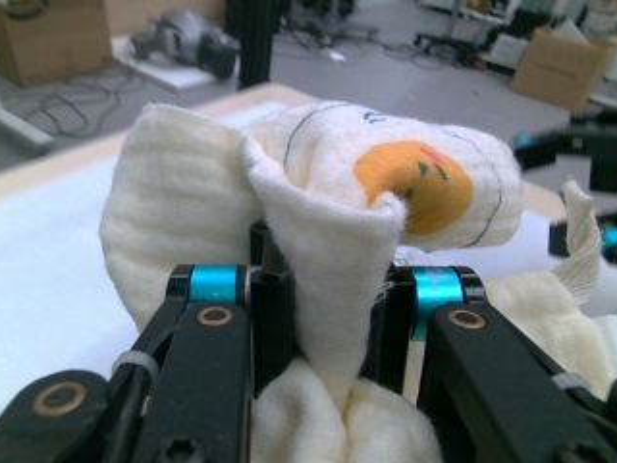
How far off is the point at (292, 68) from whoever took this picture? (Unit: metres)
Around 2.576 m
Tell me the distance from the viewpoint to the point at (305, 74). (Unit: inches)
Around 99.3 in
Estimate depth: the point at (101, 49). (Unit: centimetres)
Around 213.7 cm
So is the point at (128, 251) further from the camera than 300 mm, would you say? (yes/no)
No
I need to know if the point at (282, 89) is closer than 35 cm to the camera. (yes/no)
No
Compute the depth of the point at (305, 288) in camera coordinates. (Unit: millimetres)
Around 81 mm
